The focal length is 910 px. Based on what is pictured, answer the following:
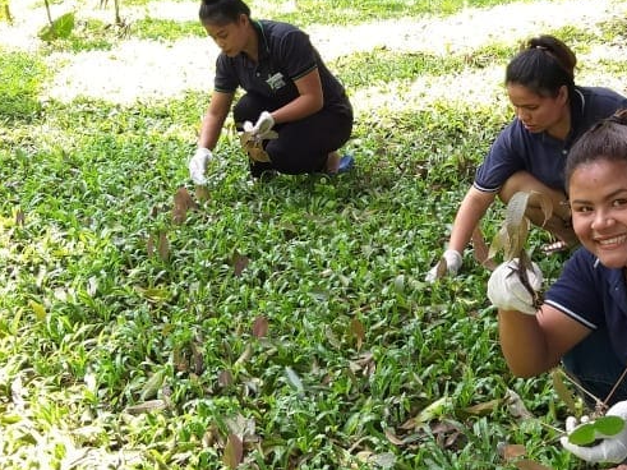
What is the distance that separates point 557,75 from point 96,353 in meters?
1.62

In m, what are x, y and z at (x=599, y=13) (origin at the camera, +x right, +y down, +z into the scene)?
(2.30, -1.78, 7.10)

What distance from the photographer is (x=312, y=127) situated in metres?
4.01

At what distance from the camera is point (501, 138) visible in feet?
9.61

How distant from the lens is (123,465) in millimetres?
2349

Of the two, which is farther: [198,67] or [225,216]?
[198,67]

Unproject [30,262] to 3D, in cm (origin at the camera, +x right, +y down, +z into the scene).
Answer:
(-105, 10, 354)

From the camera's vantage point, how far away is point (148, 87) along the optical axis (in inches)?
235

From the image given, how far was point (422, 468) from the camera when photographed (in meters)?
2.23

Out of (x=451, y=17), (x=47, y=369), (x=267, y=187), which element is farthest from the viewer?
(x=451, y=17)

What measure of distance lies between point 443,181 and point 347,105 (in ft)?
1.87

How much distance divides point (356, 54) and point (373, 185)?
265cm

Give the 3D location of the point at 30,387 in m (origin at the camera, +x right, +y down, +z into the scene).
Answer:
(-0.81, 0.44, 2.74)

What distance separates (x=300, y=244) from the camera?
3465 millimetres

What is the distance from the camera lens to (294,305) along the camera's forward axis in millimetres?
3071

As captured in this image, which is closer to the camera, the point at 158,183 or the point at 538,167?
the point at 538,167

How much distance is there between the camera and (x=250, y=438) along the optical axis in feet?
7.79

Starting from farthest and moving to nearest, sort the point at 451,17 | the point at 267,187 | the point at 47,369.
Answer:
the point at 451,17, the point at 267,187, the point at 47,369

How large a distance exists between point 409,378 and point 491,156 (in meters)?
0.81

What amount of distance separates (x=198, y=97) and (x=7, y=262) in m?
2.32

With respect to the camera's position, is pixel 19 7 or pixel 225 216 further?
pixel 19 7

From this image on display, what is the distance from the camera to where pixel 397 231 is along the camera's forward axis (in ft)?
11.7

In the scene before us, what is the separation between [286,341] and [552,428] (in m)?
0.99
